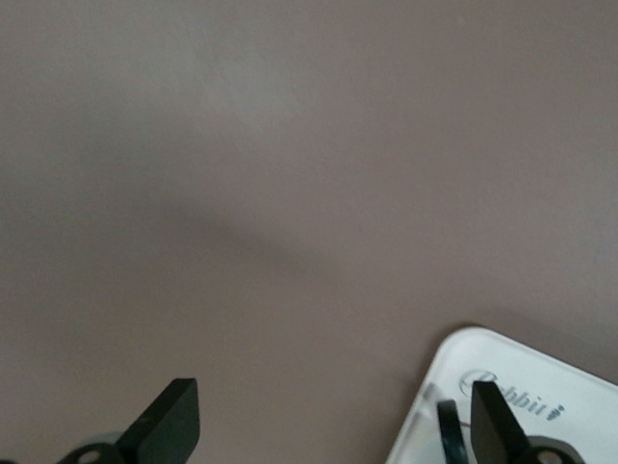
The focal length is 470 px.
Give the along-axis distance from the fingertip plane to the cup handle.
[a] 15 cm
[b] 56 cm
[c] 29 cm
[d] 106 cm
[a]
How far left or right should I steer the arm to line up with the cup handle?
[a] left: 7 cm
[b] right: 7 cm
[b]
